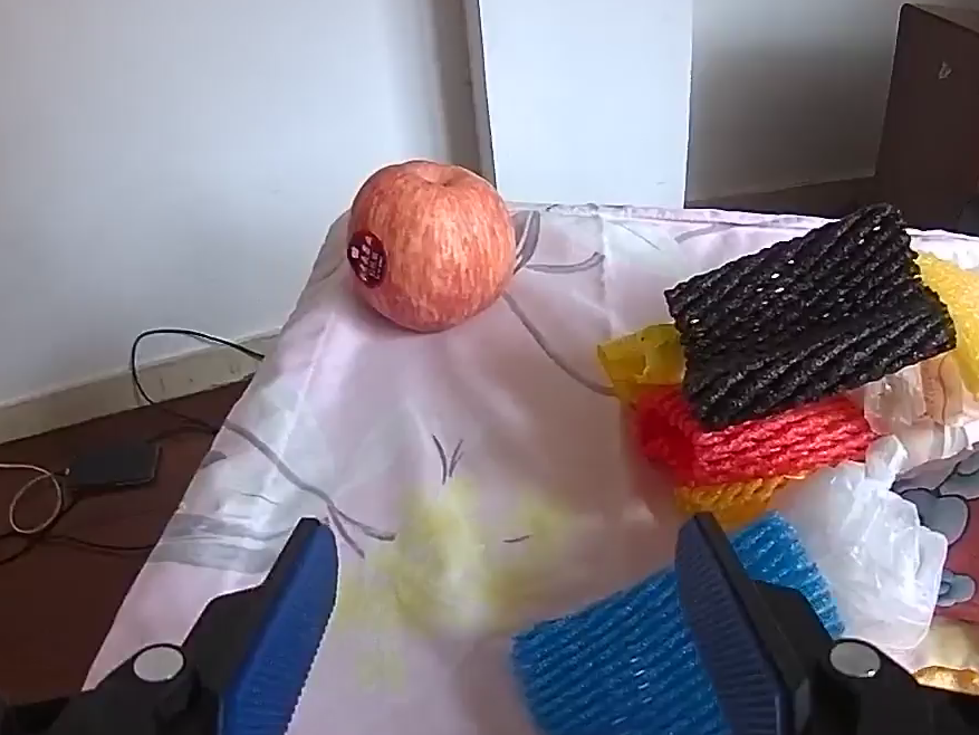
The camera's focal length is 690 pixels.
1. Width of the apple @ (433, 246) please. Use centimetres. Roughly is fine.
8 centimetres
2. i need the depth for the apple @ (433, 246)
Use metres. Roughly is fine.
0.30 metres
